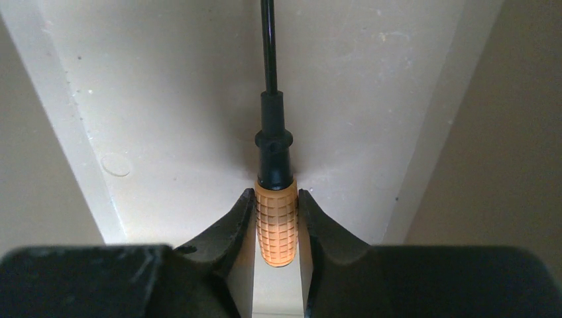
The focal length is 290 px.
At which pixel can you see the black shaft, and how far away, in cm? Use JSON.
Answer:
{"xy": [267, 46], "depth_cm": 10.5}

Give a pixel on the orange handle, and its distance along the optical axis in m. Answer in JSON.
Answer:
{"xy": [276, 228], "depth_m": 0.136}

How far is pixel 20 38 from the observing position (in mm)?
114

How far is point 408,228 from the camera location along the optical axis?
0.570 feet

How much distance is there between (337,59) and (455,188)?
0.080 m

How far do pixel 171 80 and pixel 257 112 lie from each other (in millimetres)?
41

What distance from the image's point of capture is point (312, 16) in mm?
114

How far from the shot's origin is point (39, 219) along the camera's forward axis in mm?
130

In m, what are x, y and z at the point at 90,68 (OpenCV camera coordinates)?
(-0.085, -0.041, 0.126)

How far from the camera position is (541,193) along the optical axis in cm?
8.9

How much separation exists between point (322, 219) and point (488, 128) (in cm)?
7.5

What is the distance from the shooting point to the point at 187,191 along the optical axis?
0.165 m

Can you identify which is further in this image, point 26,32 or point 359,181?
point 359,181

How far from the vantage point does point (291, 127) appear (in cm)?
14.2

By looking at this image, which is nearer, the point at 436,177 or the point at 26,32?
the point at 26,32

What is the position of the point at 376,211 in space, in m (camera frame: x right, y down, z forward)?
(0.057, 0.030, 0.172)

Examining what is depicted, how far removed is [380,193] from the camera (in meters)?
0.164

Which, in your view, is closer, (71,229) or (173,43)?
(173,43)

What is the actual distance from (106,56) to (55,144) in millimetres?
51
